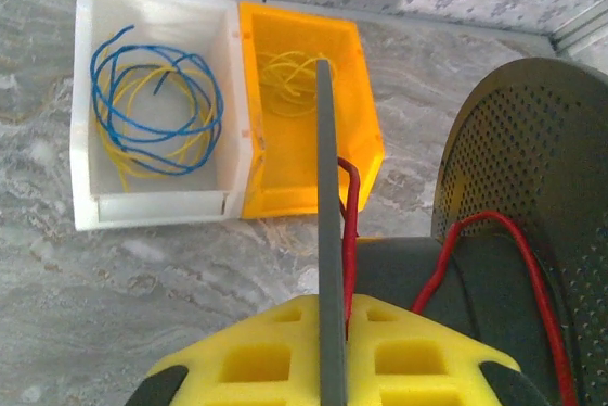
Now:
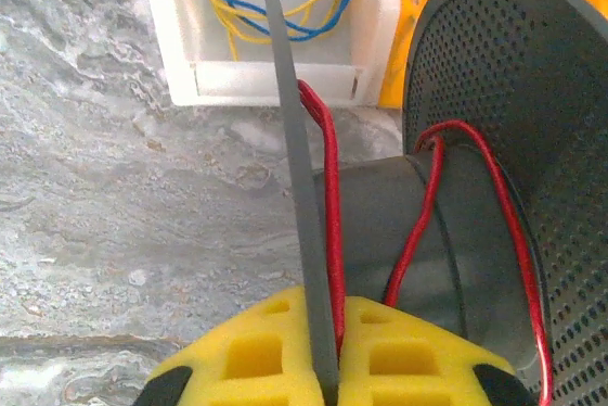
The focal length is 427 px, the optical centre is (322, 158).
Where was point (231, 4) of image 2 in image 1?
[124, 150]
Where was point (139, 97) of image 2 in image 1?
[36, 227]
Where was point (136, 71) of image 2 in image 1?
[33, 205]
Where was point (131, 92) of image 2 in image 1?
[29, 223]
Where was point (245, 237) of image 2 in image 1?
[137, 337]
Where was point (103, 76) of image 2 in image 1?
[1, 211]
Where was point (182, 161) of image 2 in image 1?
[78, 278]
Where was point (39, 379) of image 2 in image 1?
out of view
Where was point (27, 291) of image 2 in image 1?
out of view
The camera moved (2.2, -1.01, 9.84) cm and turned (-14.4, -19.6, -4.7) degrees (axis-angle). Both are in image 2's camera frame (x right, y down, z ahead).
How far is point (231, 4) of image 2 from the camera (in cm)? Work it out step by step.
Match in image 1: (124, 150)
Lens distortion: small
Without the rotation = (124, 150) rotated by (14.4, 19.6, 4.7) degrees = (284, 35)
Parallax in x = 284 - 231 = 53 px
Pixels from centre = 284 - 322 = -38 px
Depth = (focal length · move right - pixels from centre · move ahead) / parallax = (427 · 2.2 - (-38) · 9.84) / 53 = (939.4 - (-373.92)) / 53 = 1313.32 / 53 = 24.8 cm
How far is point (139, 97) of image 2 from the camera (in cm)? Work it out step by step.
Match in image 1: (36, 227)
Lens distortion: small
Without the rotation = (36, 227) rotated by (14.4, 19.6, 4.7) degrees = (215, 101)
Parallax in x = 215 - 139 = 76 px
Pixels from centre = 215 - 322 = -107 px
Depth = (focal length · move right - pixels from centre · move ahead) / parallax = (427 · 2.2 - (-107) · 9.84) / 76 = (939.4 - (-1052.88)) / 76 = 1992.28 / 76 = 26.2 cm
